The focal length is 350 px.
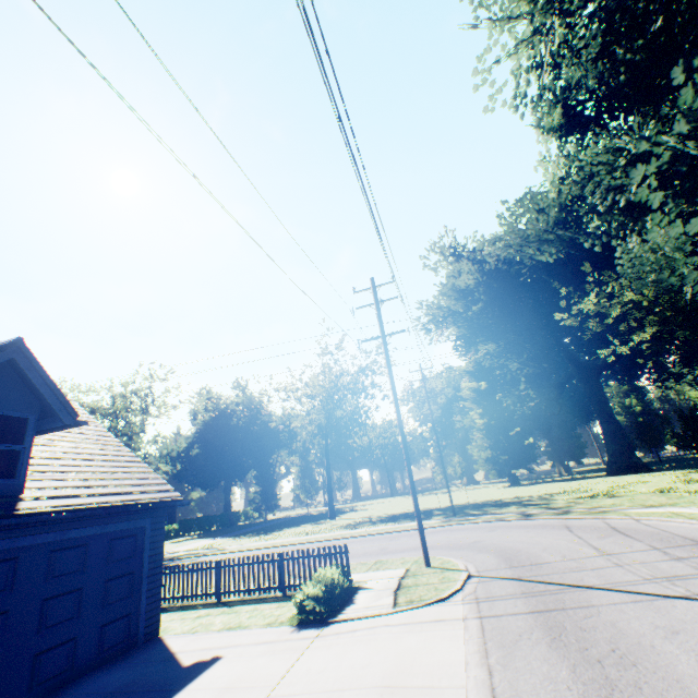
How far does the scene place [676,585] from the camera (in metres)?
7.68

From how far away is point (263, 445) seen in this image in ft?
228

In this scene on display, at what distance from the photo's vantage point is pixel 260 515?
70.9 metres

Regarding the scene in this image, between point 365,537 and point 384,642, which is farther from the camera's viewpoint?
point 365,537

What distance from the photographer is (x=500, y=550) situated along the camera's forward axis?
13.3 meters

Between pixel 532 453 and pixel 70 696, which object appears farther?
pixel 532 453

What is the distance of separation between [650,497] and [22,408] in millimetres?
28297

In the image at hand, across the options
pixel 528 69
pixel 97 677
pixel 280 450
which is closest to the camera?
pixel 97 677

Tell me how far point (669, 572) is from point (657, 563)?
872 millimetres

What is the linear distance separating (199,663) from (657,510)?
19188 mm

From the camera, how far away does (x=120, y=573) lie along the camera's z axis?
9039mm

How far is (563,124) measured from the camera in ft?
60.6

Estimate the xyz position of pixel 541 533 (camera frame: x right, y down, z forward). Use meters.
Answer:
(8.36, 8.03, 15.16)

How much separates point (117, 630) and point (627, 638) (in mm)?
10960

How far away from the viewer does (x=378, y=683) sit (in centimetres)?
553

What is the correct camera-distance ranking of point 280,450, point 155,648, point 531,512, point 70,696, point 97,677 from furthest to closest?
point 280,450 → point 531,512 → point 155,648 → point 97,677 → point 70,696

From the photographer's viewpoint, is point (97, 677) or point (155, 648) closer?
point (97, 677)

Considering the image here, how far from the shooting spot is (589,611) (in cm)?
705

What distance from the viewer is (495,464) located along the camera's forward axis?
54.5 metres

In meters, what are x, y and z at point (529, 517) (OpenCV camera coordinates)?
(10.10, 9.43, 19.53)

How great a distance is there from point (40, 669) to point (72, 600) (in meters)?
1.14

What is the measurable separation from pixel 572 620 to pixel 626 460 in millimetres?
45240

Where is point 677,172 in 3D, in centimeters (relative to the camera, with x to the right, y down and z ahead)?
(1289, -690, 1368)
